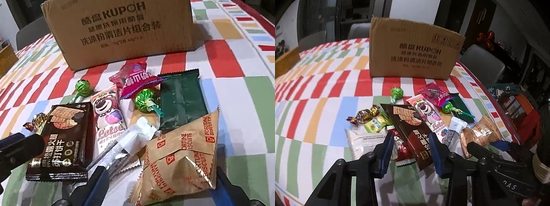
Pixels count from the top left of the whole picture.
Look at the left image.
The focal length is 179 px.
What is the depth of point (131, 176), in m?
0.153
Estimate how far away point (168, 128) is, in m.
0.165
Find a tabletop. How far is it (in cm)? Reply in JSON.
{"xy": [266, 106], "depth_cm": 17.1}
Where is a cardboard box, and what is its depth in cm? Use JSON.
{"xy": [124, 22], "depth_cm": 23.3}
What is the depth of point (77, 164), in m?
0.142
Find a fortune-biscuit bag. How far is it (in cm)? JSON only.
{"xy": [179, 161], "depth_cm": 10.5}
